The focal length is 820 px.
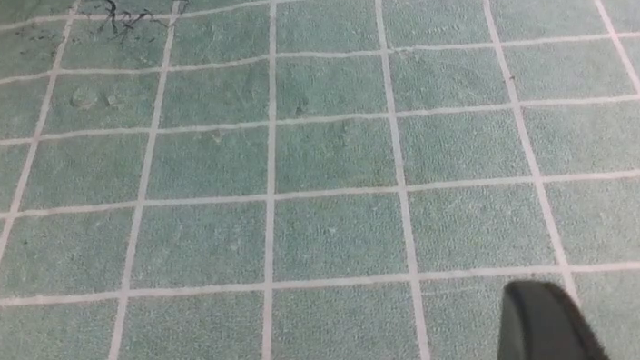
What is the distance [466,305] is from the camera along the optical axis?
258 millimetres

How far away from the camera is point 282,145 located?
0.314 m

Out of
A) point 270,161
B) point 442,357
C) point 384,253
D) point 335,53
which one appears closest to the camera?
point 442,357

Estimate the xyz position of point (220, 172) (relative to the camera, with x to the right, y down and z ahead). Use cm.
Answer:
(-3.7, -0.3, 30.6)

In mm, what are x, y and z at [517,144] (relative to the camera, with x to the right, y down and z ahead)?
(72, -13, 303)

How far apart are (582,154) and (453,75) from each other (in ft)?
0.206

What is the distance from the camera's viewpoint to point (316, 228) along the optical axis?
0.284 meters

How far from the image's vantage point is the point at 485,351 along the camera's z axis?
0.246 metres

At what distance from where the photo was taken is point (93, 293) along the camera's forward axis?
0.273 m

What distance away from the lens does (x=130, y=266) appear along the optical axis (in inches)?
10.99

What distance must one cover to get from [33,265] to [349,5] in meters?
0.182

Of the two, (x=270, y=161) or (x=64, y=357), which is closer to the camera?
(x=64, y=357)

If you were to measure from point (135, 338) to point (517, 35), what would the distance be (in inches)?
7.86

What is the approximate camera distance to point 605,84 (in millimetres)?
322

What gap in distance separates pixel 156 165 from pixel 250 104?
46 mm

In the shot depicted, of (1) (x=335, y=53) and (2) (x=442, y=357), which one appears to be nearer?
(2) (x=442, y=357)

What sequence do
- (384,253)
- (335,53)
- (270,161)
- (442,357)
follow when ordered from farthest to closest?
(335,53), (270,161), (384,253), (442,357)

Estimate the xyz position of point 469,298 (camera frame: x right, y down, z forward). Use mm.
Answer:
(47, 37, 259)

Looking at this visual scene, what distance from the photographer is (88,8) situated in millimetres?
390

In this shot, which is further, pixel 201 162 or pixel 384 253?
pixel 201 162

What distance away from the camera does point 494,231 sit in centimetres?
27.6

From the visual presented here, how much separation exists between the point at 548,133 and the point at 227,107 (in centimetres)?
12.5

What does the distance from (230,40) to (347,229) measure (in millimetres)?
123
